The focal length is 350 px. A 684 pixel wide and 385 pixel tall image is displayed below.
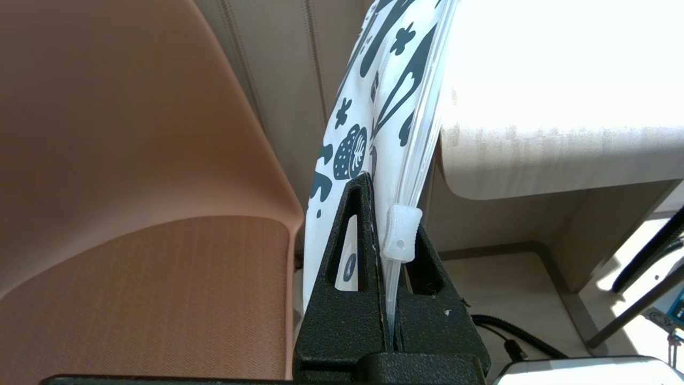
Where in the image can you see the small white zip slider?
(400,235)

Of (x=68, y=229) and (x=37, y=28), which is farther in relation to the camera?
(x=68, y=229)

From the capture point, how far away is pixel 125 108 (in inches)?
21.35

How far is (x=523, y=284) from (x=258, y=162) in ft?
3.60

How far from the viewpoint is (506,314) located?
1.21 metres

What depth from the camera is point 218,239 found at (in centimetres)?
62.2

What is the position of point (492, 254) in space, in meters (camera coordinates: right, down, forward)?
(0.576, 0.216, 1.318)

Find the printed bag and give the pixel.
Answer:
(373,107)

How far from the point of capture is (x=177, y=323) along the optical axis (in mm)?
487

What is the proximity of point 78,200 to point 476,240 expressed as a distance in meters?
1.17

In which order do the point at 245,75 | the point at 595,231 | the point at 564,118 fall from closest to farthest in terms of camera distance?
the point at 564,118, the point at 245,75, the point at 595,231

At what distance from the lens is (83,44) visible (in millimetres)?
462

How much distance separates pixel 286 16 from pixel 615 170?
20.09 inches

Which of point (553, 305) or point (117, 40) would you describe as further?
point (553, 305)

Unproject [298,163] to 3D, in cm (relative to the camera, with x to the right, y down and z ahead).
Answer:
(-10.6, -8.2, 85.0)

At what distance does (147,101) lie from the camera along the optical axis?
541mm

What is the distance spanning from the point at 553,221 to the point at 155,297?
3.867ft

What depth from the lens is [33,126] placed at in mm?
520

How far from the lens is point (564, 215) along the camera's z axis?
1.12 m
